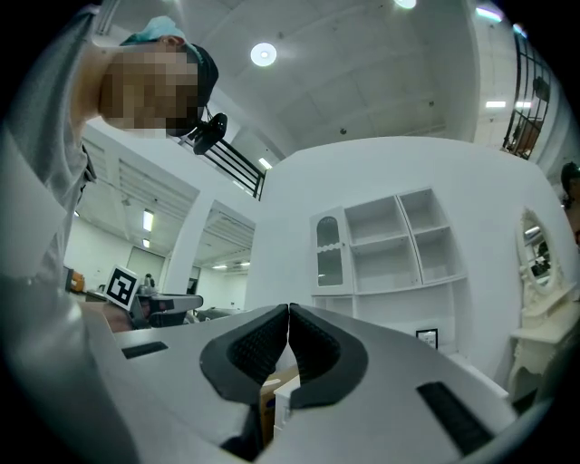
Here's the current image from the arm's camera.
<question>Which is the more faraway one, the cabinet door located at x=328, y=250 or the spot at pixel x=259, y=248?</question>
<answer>The spot at pixel x=259, y=248, I'd say.</answer>
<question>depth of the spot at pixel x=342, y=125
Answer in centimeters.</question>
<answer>344.3 centimeters, roughly.</answer>
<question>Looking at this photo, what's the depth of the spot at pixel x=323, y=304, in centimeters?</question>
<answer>100.5 centimeters from the camera.</answer>
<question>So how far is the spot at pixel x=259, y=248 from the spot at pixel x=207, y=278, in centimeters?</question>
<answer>About 550.0 centimeters apart.</answer>
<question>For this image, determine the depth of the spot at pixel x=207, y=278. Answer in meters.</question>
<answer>That's 5.701 meters.</answer>
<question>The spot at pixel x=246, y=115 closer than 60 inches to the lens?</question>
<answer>No</answer>
